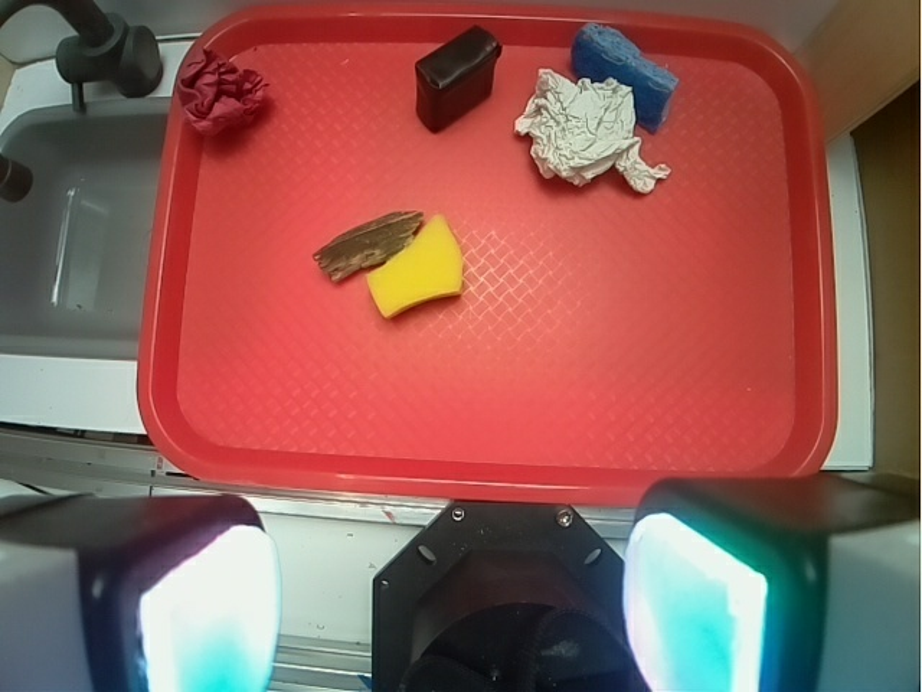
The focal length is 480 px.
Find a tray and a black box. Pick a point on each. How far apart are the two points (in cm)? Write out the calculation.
Tray: pixel (604, 376), depth: about 28.3 cm
Black box: pixel (457, 77), depth: about 26.1 cm
Gap in the image plane: about 19.1 cm
Depth gap = 28.3 - 26.1 = 2.2 cm
Straight-line distance = sqrt(gap in the image plane^2 + depth gap^2) = sqrt(19.1^2 + 2.2^2) = 19.2 cm
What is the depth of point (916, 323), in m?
0.255
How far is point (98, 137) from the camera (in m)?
0.308
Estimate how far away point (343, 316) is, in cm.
29.0
